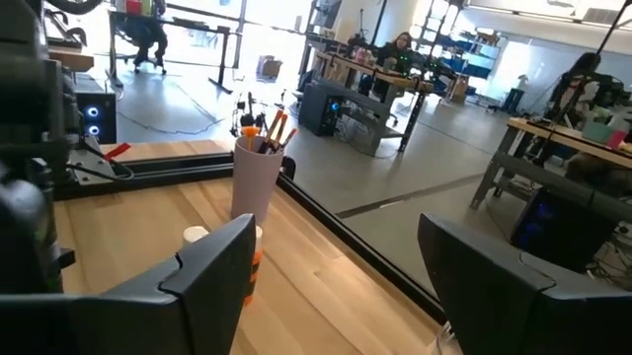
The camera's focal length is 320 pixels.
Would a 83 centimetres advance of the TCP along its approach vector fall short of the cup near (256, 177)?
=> no
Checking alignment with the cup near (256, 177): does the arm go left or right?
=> left
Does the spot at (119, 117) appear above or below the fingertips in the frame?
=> above
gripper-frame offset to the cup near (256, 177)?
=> 9.9 centimetres left, then 11.9 centimetres down, then 35.5 centimetres forward
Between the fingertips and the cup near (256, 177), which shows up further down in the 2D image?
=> the fingertips
